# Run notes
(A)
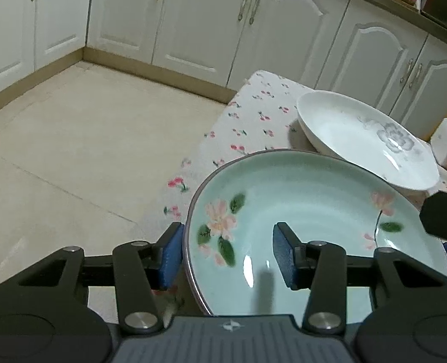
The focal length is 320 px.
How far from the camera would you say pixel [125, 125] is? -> Somewhere near 115.8 cm.
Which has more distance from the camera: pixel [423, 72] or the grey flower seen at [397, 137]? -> Pixel [423, 72] is more distant.
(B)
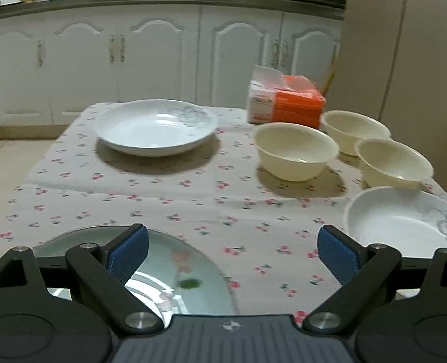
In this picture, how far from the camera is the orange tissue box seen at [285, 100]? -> Maybe 44.5 cm.
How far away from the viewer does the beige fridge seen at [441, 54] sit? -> Depth: 48.1 cm.
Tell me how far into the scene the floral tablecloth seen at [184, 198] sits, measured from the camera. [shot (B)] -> 31.0 cm, roughly.
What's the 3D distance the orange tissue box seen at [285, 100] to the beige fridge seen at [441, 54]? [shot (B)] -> 37.5 cm
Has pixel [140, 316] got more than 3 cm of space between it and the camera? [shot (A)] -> Yes
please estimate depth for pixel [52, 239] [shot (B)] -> Pixel [52, 239] sits about 23.9 cm away.
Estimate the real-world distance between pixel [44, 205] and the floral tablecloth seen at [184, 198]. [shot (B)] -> That's roughly 14.6 cm.
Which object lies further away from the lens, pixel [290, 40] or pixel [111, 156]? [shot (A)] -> Pixel [290, 40] is more distant.
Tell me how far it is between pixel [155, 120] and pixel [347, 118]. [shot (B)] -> Around 29.9 cm.
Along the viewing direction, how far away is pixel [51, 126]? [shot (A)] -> Close to 104.7 cm.
